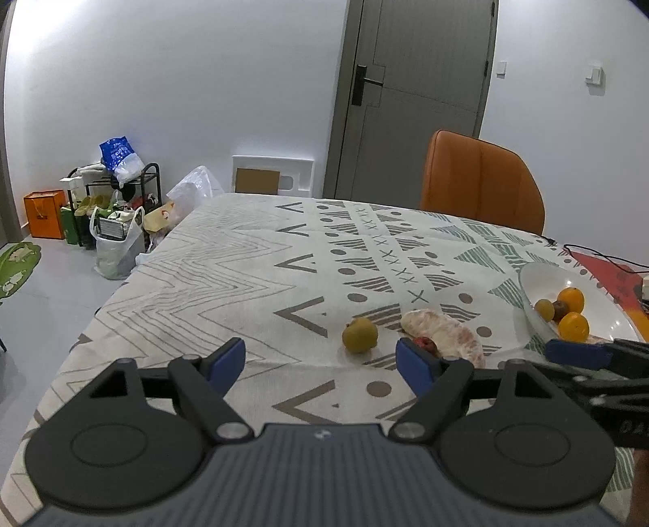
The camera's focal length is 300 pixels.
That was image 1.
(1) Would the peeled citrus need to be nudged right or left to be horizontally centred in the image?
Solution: left
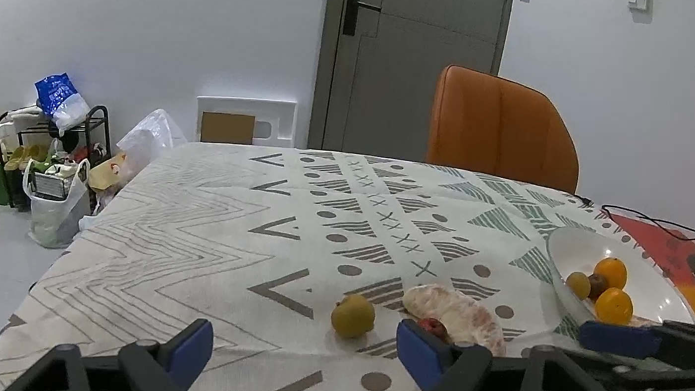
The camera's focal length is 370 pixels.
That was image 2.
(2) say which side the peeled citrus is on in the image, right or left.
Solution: right
